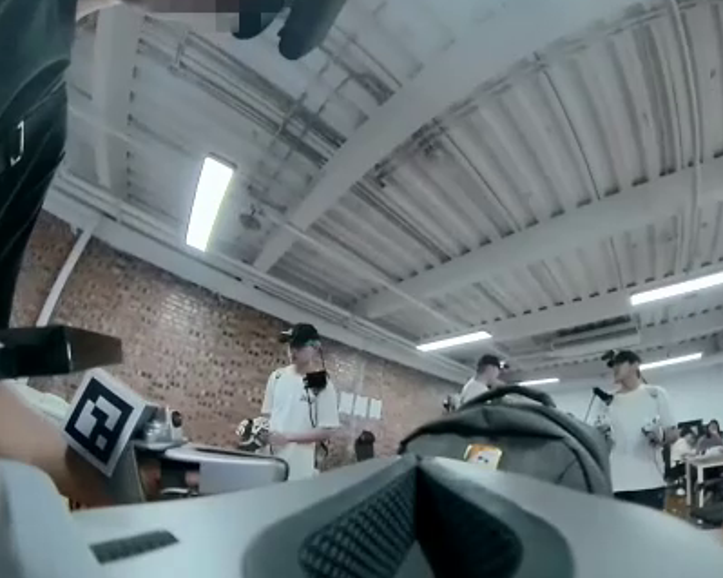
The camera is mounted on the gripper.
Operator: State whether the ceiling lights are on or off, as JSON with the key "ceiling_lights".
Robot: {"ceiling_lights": "on"}
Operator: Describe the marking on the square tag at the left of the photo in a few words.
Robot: Black-and-white blocky square pattern
Operator: Which one's nearer, the spot at (495,327) or the backpack seen at (519,435)? Reply in plain English.
Robot: Between the spot at (495,327) and the backpack seen at (519,435), the one closer to the camera is the backpack seen at (519,435).
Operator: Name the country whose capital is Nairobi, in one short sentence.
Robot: Nairobi is the capital of Kenya.
Operator: What's the camera's distance to the spot at (642,254)? I need it in m. Reply in plain English.
Robot: The estimated depth of the spot at (642,254) from the camera is 2.01 m.
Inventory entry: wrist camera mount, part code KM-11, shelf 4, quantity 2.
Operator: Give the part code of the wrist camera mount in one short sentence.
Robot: The part code of the wrist camera mount is KM-11.
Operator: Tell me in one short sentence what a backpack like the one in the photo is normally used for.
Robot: It is used for carrying belongings on a person's back.
